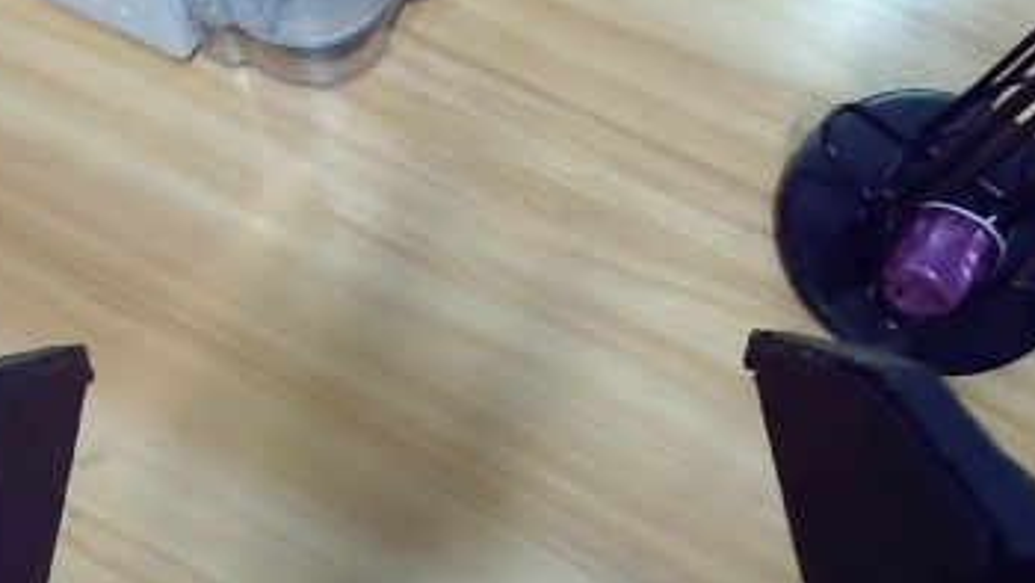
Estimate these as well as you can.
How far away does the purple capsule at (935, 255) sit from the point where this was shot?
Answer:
28.5cm
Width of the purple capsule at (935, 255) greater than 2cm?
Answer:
Yes
